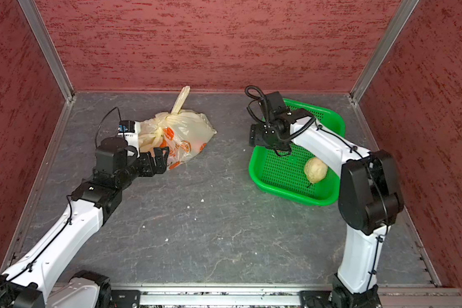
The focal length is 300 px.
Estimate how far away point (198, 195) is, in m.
0.956
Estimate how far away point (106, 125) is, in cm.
113.6
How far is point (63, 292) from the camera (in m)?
0.566
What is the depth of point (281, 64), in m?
1.163
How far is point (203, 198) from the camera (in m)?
0.947
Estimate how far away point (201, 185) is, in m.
0.976
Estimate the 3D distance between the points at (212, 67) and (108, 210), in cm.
72.6
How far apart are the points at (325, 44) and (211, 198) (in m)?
0.690
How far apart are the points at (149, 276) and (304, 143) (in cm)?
53.5
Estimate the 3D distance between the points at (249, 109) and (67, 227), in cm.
51.7
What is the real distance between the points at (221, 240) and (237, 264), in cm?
7.7
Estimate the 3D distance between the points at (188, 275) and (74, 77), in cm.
86.6
